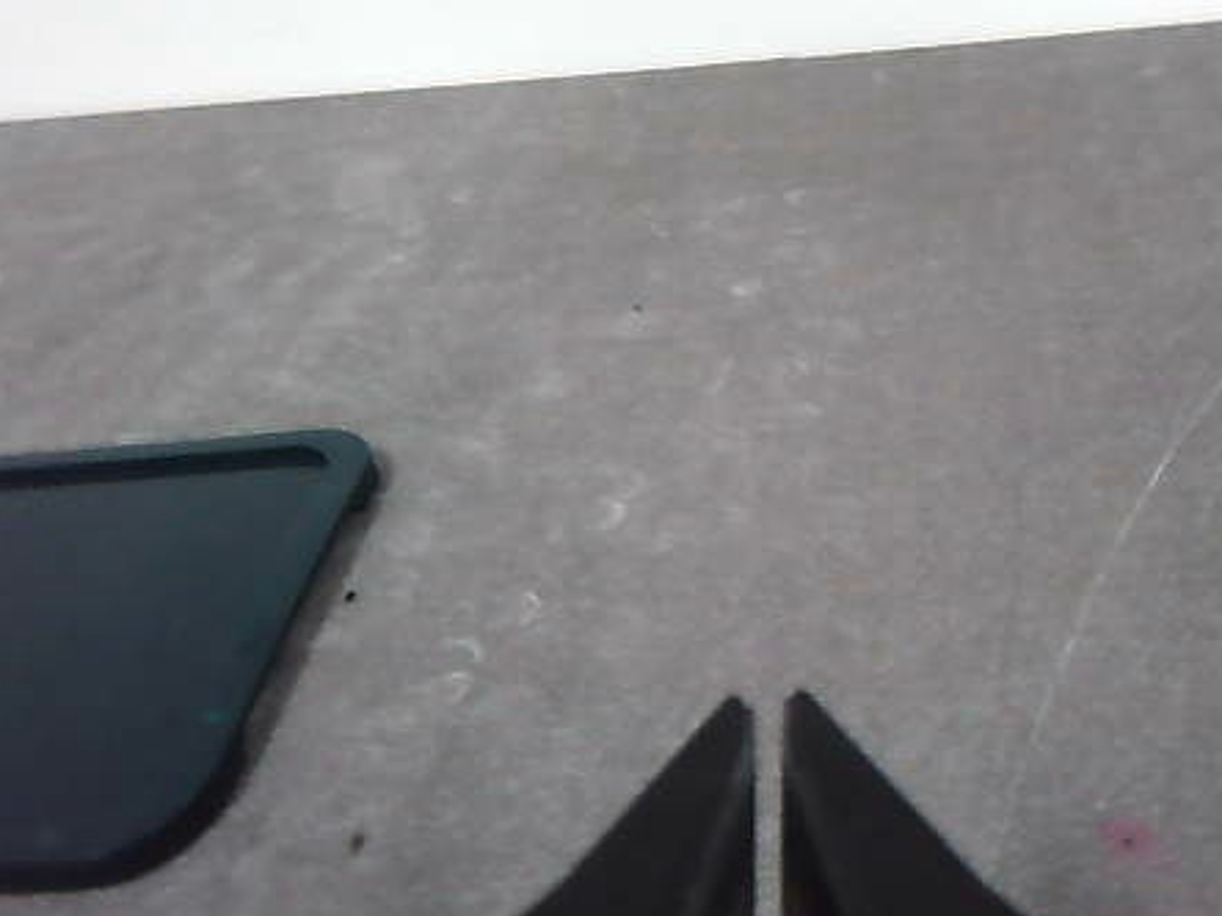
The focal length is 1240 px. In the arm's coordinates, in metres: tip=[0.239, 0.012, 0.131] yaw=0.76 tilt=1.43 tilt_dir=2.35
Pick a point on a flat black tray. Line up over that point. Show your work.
Flat black tray: at (53, 649)
Going straight down, the gripper lands: below the picture
Offset right in the picture ≈ -0.198 m
Offset up in the picture ≈ 0.159 m
Picture right, in the arm's axes = (cos(yaw), sin(yaw)) = (cos(0.76), sin(0.76)) = (0.725, 0.689)
Picture up, in the arm's axes = (-sin(yaw), cos(yaw)) = (-0.689, 0.725)
Move = offset right * picture right + offset up * picture up = -0.198 * (0.725, 0.689) + 0.159 * (-0.689, 0.725) = (-0.253, -0.021) m
Goal = tip + move = (0.239, 0.012) + (-0.253, -0.021) = (-0.014, -0.009) m
Length of the move = sqrt((-0.253)^2 + (-0.021)^2) = 0.254 m
Lined up before the move (within 0.02 m)? 0.254 >= 0.02, so no
